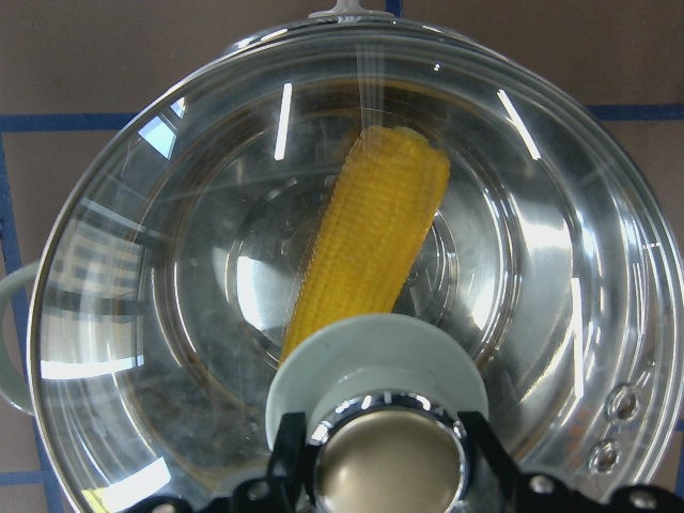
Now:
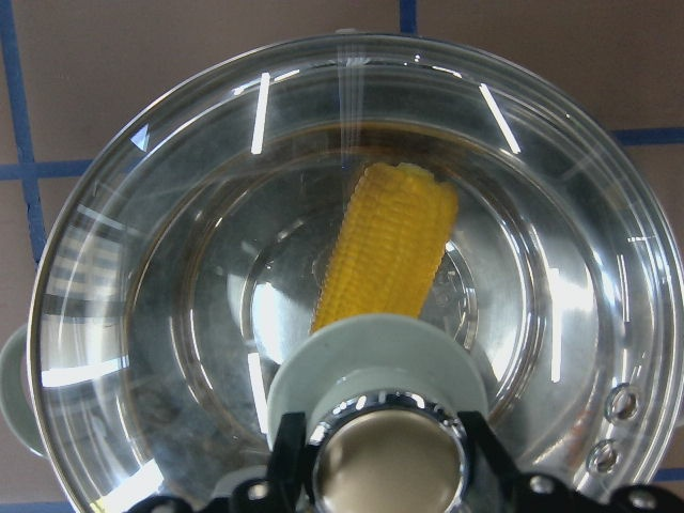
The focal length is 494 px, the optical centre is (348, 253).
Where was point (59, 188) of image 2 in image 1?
[25, 143]
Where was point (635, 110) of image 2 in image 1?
[610, 87]
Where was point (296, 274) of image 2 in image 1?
[280, 239]
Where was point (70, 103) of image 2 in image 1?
[37, 52]
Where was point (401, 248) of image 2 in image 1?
[397, 210]
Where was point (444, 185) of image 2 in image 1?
[438, 150]
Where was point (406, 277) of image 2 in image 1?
[401, 239]
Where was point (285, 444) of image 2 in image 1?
on the gripper
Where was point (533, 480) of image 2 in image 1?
on the gripper
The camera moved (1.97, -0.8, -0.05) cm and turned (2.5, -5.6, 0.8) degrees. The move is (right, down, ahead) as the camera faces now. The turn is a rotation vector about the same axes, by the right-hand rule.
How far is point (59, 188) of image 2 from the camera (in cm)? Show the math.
Match in image 1: (25, 143)
Lens distortion: small
With the camera's turn undone = (25, 143) rotated by (-2.5, 5.6, -0.8) degrees = (91, 175)
Shift in x = 91 − 59 = 32 px
Pixels from centre = 91 − 348 = -257 px
Depth = (focal length × move right − pixels from centre × move ahead) ÷ shift = (494 × 1.97 − (-257) × (-0.05)) ÷ 32 = (973.18 − 12.85) ÷ 32 = 960.33 ÷ 32 = 30.0 cm
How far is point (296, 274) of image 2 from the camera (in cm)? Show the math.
Match in image 1: (280, 239)
Lens distortion: small
With the camera's turn undone = (280, 239) rotated by (-2.5, 5.6, -0.8) degrees = (329, 261)
Shift in x = 329 − 296 = 33 px
Pixels from centre = 329 − 348 = -19 px
Depth = (focal length × move right − pixels from centre × move ahead) ÷ shift = (494 × 1.97 − (-19) × (-0.05)) ÷ 33 = (973.18 − 0.95) ÷ 33 = 972.23 ÷ 33 = 29.5 cm
